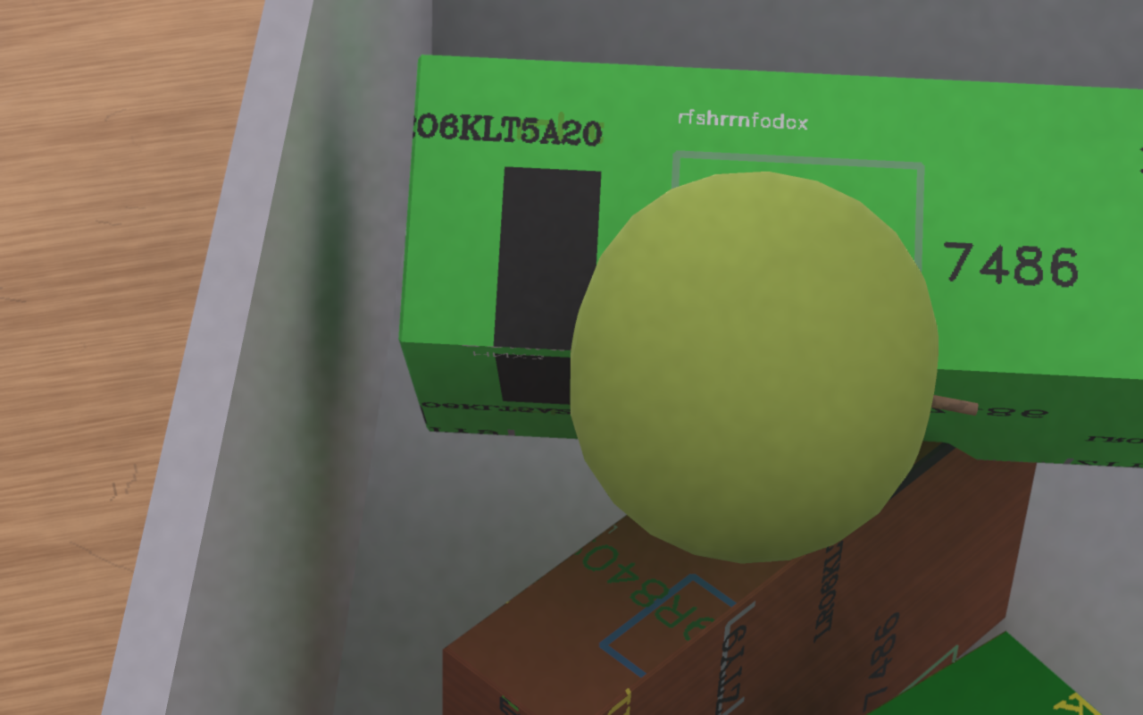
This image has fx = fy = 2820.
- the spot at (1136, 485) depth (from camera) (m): 0.79
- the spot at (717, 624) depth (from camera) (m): 0.62
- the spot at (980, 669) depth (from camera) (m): 0.65
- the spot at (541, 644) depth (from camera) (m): 0.61
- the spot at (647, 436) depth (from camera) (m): 0.53
